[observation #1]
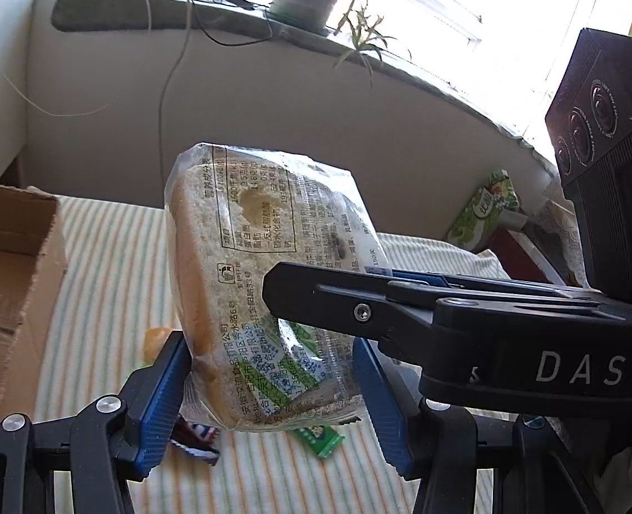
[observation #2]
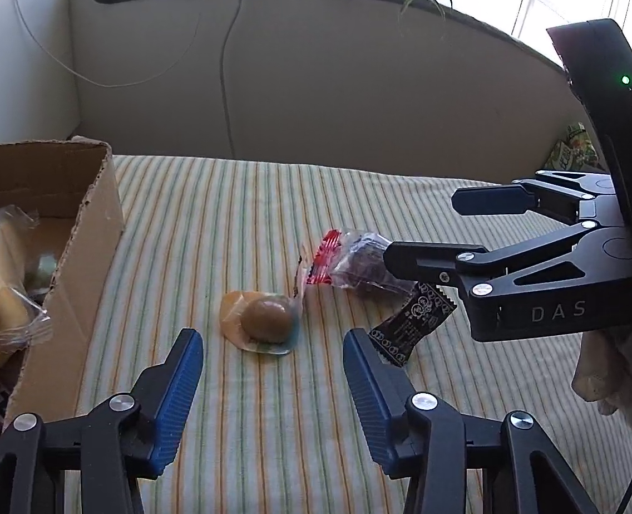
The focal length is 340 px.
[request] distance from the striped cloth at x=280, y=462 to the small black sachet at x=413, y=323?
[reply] 10.3 centimeters
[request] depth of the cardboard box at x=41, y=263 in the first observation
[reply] 14.8 centimeters
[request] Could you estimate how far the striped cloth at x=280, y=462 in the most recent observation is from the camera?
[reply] 13.6 centimeters
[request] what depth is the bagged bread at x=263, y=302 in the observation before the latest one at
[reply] 11.1 centimeters
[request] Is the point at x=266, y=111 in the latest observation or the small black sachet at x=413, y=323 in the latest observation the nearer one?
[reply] the small black sachet at x=413, y=323 in the latest observation
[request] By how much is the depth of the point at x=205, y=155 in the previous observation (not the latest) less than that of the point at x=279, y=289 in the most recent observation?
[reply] 8.3 centimeters
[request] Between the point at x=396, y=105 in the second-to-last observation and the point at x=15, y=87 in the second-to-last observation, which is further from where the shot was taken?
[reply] the point at x=396, y=105 in the second-to-last observation
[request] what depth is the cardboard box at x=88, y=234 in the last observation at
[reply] 13.8 centimeters
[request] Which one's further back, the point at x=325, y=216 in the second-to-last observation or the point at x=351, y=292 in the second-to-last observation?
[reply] the point at x=325, y=216 in the second-to-last observation
